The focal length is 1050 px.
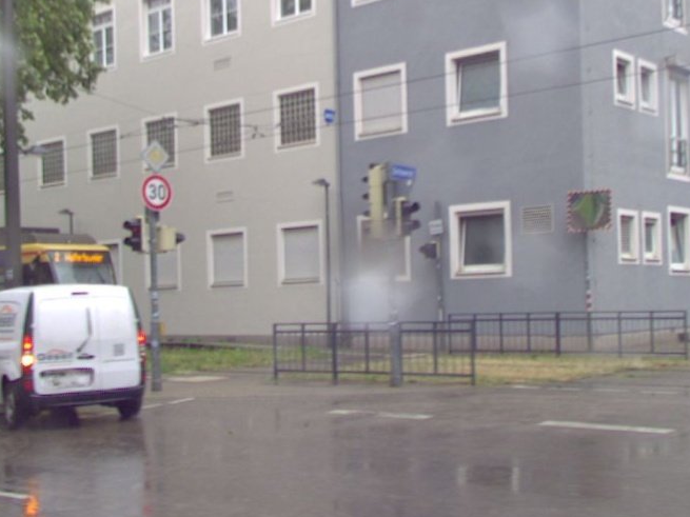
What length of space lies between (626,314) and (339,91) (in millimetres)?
9692

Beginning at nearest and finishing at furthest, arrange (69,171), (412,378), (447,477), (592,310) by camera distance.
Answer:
(412,378)
(592,310)
(447,477)
(69,171)

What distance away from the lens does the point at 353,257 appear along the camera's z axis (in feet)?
94.9

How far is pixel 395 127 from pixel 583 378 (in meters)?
12.3

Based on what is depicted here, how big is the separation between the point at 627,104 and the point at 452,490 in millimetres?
10323

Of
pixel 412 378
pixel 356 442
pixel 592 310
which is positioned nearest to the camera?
pixel 356 442

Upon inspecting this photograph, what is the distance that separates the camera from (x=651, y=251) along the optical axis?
27.8 m

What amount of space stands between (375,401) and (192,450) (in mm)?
4195

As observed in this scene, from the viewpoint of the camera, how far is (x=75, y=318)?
12.7 m

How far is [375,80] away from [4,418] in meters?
18.1

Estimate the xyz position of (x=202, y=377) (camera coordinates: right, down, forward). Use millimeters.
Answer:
(-2767, 2252, 20264)

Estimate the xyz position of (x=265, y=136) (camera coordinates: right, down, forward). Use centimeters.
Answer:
(-233, -349, 3101)

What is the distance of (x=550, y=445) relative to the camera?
10193 millimetres

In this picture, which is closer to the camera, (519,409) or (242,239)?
(519,409)

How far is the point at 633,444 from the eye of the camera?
10144mm

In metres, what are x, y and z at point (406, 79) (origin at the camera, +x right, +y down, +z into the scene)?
(1.59, -4.58, 27.89)

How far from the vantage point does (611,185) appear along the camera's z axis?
25.6 metres

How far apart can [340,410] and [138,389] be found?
266cm

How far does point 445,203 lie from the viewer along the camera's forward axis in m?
26.9

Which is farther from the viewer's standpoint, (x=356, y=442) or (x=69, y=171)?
(x=69, y=171)

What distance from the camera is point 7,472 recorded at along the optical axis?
41.7 ft

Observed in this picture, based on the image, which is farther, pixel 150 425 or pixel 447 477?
pixel 447 477

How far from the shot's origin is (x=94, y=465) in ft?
41.4
